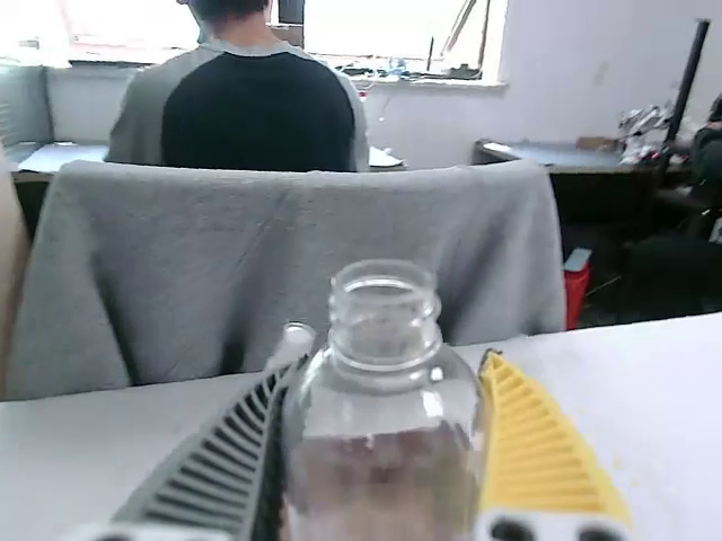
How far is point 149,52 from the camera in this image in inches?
86.26

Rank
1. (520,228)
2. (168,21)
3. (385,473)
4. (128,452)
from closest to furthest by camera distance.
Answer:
1. (385,473)
2. (128,452)
3. (520,228)
4. (168,21)

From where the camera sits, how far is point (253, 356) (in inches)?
19.50

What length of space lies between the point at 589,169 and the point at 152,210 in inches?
74.98

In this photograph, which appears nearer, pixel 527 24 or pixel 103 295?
pixel 103 295

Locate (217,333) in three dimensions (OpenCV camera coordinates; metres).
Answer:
(-0.134, 0.056, 0.471)

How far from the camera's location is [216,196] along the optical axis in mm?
415

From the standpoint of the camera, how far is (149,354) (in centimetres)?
47.0

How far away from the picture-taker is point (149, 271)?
0.43m

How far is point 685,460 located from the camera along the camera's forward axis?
0.38 metres

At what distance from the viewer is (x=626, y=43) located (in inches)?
98.09

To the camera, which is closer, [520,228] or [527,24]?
[520,228]

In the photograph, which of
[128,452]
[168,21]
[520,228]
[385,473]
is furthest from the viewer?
[168,21]

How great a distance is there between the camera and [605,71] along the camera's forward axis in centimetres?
253.0

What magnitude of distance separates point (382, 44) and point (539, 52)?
0.75 meters

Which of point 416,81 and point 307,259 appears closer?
point 307,259

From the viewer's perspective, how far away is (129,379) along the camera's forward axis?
0.48 meters

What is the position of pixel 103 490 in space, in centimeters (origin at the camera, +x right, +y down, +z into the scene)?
(-18.5, 15.6, 36.4)

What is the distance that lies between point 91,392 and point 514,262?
1.426ft

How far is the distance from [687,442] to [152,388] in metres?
0.46

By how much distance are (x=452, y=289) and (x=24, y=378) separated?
1.383ft

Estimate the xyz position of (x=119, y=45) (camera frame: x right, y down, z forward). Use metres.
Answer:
(-1.029, -0.961, 2.162)

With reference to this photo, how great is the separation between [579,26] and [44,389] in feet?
8.84
